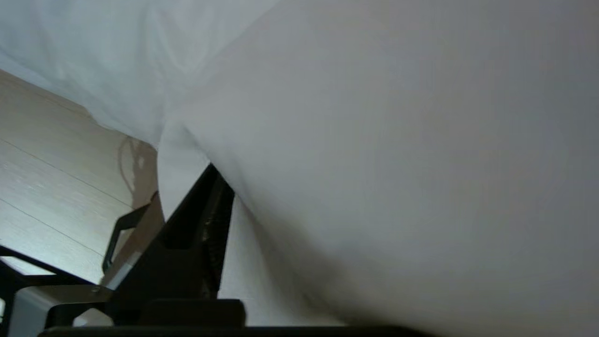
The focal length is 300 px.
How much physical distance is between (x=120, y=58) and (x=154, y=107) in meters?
0.044

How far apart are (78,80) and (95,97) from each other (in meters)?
0.020

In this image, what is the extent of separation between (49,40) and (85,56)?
0.043 metres

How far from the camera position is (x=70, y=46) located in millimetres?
259

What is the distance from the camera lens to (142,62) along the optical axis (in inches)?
9.19

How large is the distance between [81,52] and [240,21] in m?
0.164

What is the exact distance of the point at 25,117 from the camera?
100.3 cm

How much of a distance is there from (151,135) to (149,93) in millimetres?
47

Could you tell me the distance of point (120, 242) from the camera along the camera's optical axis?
2.324ft

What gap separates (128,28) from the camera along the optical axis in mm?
225

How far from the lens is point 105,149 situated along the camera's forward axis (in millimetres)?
964

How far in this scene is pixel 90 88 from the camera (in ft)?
0.916

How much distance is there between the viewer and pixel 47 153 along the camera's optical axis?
39.53 inches

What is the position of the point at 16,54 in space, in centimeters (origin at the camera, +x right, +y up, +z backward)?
(-28.7, 11.5, -30.3)

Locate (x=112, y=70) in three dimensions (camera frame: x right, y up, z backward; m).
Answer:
(-0.159, 0.083, -0.252)

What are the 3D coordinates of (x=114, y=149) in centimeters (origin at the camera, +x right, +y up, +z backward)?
(-59.3, 6.3, -95.7)

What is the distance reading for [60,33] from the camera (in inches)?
10.06
